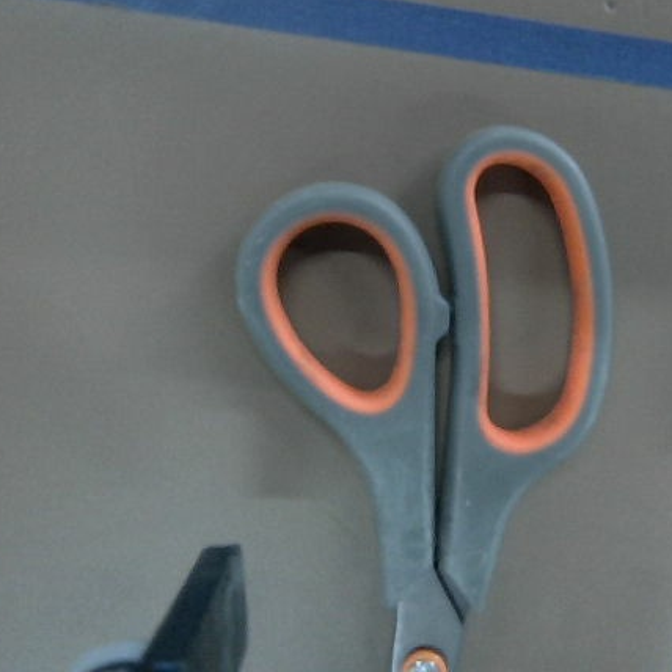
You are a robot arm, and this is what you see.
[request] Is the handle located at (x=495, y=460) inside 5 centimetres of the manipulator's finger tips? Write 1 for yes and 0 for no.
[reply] 1
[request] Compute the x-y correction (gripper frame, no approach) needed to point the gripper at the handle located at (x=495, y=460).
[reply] right 0.8 centimetres / up 2.1 centimetres
